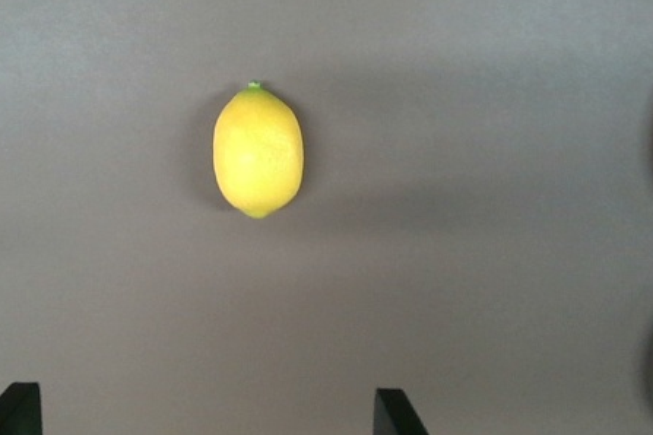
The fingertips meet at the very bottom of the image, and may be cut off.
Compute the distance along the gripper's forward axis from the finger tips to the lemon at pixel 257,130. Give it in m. 0.217 m.
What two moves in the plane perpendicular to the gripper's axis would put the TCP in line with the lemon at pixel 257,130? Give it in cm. Right: 1.9 cm, up: 9.0 cm.
